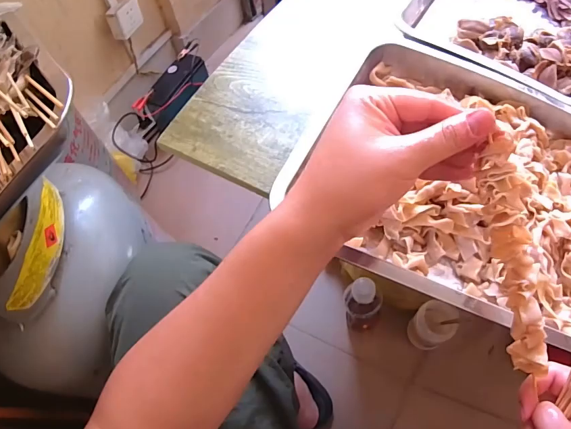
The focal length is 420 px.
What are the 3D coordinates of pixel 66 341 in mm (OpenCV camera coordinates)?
(-240, 132, 389)

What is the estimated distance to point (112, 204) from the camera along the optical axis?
1.614 ft

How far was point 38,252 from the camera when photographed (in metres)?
0.368

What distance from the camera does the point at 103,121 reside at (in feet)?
3.095

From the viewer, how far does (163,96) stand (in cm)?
101.7

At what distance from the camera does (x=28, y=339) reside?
15.19 inches

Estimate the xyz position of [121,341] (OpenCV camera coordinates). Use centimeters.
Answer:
(-16.3, 12.0, 36.9)

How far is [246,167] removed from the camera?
1.374 feet

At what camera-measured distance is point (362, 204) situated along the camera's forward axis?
24.7 cm

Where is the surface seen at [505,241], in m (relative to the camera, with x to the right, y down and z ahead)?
(0.138, 0.017, 0.237)

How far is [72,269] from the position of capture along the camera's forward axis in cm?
40.8

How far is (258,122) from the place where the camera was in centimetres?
44.3
